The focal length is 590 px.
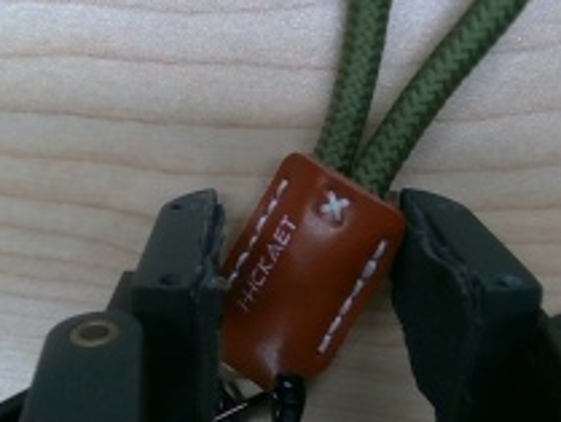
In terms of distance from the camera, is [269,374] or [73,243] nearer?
[269,374]

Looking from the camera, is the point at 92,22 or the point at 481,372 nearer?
the point at 481,372

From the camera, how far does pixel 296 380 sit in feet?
0.284

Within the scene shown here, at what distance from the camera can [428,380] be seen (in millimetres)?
81

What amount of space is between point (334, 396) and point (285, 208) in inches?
1.93

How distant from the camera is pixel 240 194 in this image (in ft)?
0.353

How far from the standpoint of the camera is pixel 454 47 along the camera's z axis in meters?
0.090

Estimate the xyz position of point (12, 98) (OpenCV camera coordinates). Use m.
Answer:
(-0.049, -0.020, 0.104)

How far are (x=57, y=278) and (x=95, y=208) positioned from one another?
16 millimetres

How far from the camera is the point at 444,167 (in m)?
0.108

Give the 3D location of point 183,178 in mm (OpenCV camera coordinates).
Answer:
(-18, -6, 107)

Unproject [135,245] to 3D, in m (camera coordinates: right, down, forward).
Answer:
(-0.027, 0.007, 0.109)

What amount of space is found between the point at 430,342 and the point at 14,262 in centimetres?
7.7

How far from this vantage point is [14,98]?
104 mm

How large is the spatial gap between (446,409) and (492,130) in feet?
0.174

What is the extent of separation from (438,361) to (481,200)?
0.041m

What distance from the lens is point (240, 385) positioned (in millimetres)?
95

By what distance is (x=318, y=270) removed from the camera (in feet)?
0.273

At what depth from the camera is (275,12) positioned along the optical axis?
0.102 metres

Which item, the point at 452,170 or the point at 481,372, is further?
the point at 452,170
